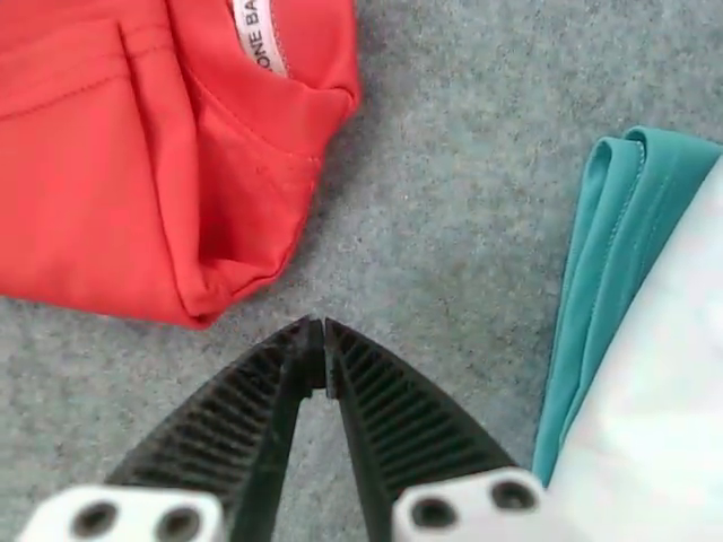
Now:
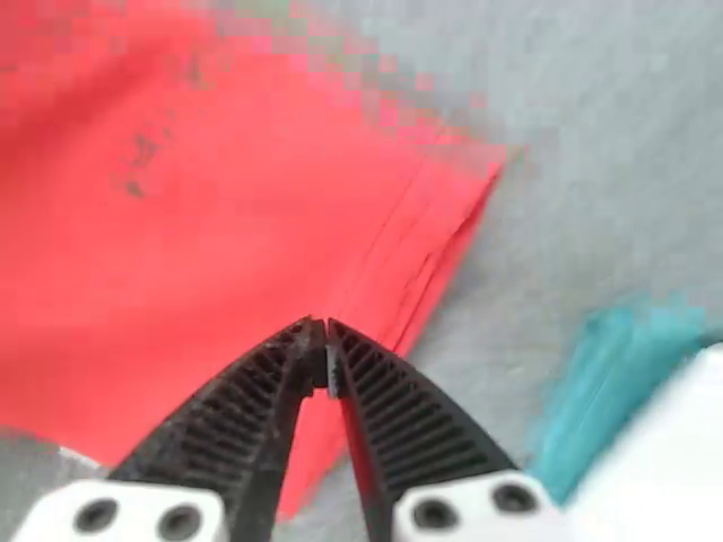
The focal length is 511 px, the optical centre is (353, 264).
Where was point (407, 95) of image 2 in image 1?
out of view
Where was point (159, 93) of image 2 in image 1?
out of view
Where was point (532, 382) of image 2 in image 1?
[540, 234]
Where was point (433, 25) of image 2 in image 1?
out of view
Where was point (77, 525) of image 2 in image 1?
on the gripper
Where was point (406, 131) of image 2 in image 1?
out of view
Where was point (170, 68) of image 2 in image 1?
out of view
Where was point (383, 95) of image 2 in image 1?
out of view
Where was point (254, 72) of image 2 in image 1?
out of view
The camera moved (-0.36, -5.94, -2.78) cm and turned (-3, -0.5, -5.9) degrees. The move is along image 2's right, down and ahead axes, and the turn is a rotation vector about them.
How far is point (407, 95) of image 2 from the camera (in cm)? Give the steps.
Match in image 1: out of view, so can't triangulate
Depth ≈ 18.6 cm
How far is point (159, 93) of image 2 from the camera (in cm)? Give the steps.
Match in image 1: out of view, so can't triangulate
Depth ≈ 17.9 cm
